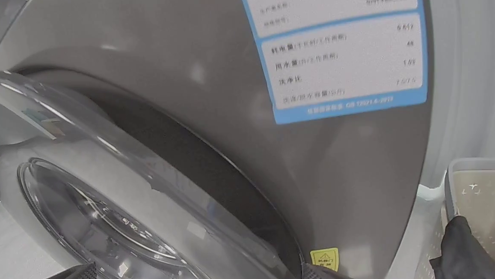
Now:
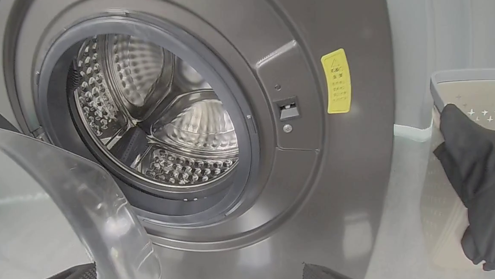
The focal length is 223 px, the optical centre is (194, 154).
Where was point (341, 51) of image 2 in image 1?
[334, 249]
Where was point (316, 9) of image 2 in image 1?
[316, 214]
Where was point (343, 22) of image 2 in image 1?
[346, 228]
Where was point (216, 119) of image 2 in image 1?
hidden
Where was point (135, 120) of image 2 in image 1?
hidden
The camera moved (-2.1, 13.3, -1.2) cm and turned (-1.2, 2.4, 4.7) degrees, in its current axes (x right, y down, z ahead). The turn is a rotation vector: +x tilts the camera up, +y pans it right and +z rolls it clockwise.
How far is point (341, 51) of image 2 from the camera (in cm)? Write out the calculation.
Match in image 1: (334, 249)
Lens distortion: too large to triangulate
Depth: about 14.4 cm
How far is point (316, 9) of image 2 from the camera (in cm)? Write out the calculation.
Match in image 1: (316, 214)
Lens distortion: too large to triangulate
Depth: about 13.3 cm
